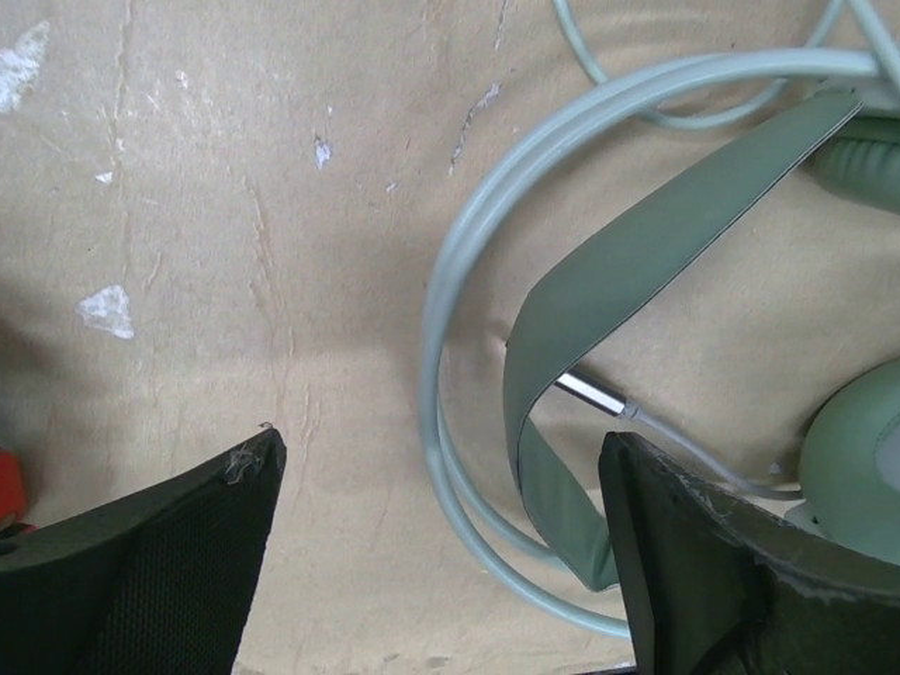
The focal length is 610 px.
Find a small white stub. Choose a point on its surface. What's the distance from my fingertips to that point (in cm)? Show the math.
Where the fingertips would meet: at (455, 445), depth ~ 14.8 cm
Small white stub: at (103, 310), depth ~ 19.1 cm
Forward = object depth - fingertip depth = 19.1 - 14.8 = 4.3 cm
Right of the fingertips ~ -11.5 cm
Down from the fingertips ~ -3.6 cm
Distance = sqrt(forward**2 + right**2 + down**2) = sqrt(4.3**2 + (-11.5)**2 + (-3.6)**2) = 12.8 cm
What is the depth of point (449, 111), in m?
0.186
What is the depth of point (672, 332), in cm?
22.2
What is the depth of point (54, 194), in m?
0.178
